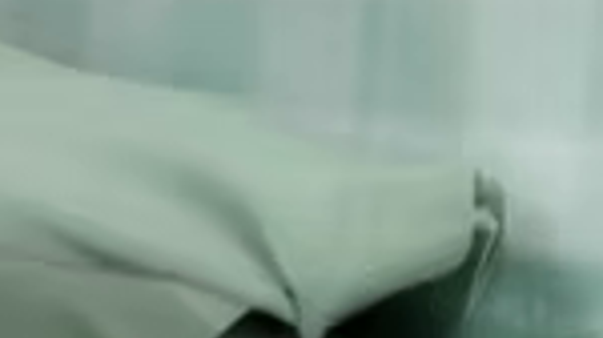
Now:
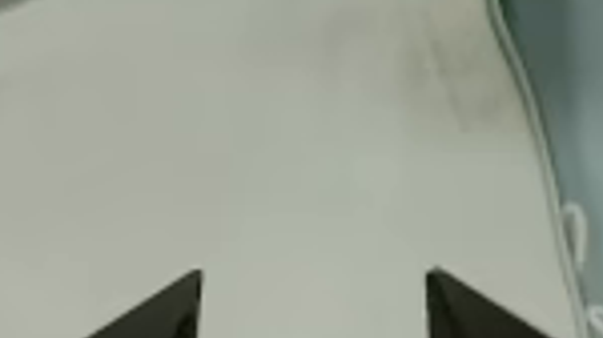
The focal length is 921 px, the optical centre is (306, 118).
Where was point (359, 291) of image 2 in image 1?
out of view
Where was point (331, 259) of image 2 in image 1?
out of view
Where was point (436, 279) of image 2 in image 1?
on the gripper
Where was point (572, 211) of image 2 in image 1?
out of view
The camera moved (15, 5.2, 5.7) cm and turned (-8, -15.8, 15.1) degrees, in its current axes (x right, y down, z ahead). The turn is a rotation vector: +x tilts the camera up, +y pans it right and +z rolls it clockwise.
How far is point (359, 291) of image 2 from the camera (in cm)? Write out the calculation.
Same point in image 1: out of view, so can't triangulate
Estimated depth ≈ 25.8 cm
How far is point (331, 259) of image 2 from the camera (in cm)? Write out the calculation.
Same point in image 1: out of view, so can't triangulate
Estimated depth ≈ 26.1 cm
